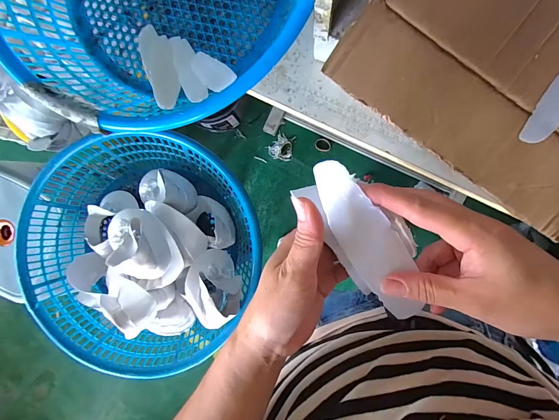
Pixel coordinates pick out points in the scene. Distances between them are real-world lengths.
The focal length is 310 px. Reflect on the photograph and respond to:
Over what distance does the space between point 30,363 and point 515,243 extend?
1.75 m

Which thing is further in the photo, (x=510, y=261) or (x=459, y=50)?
(x=459, y=50)

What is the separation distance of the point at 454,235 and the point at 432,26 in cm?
33.5

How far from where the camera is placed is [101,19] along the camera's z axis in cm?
52.9

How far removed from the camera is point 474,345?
0.27 meters

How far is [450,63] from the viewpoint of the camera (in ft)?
1.33

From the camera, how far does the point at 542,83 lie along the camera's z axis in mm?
397

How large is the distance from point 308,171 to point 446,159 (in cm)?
81.0

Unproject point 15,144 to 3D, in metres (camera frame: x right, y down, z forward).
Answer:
(-1.098, -0.273, 1.277)

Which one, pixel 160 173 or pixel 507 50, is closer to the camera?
pixel 507 50

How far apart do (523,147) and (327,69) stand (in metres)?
0.28

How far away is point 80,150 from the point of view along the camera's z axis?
65.6 centimetres

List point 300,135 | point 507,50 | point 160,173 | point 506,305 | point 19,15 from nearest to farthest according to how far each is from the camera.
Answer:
point 506,305 < point 507,50 < point 19,15 < point 160,173 < point 300,135

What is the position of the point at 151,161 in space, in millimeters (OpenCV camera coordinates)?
(-307, -116, 736)

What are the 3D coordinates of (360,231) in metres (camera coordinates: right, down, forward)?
(0.062, 0.016, 0.234)

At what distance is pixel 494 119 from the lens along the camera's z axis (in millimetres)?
409

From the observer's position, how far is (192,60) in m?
0.49

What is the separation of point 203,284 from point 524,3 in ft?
2.23

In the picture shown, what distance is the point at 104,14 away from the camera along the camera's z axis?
0.53m

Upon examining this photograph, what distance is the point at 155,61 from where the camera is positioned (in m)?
0.50

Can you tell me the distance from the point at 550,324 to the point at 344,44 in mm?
375

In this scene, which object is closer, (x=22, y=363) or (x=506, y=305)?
(x=506, y=305)

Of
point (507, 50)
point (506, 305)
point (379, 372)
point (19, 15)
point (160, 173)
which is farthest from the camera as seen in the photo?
point (160, 173)
